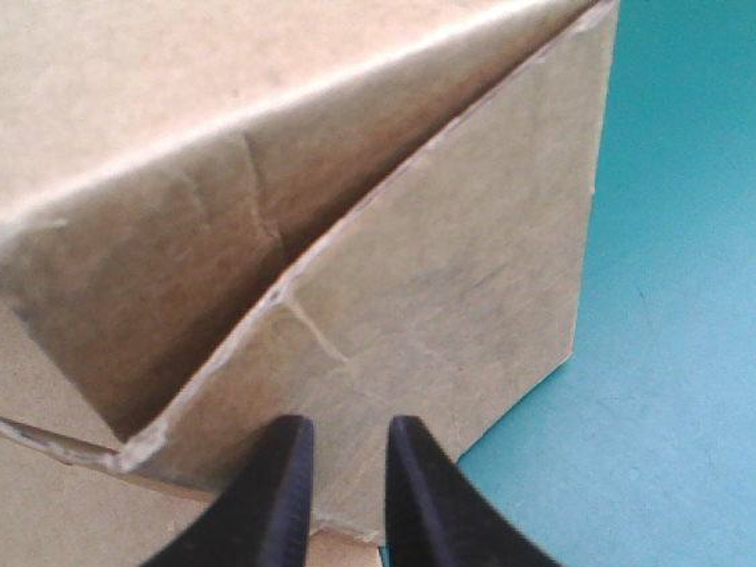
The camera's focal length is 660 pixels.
- How far is the box @ (243,216) from where the fingertips are (inches)?
- roughly 2.1 inches
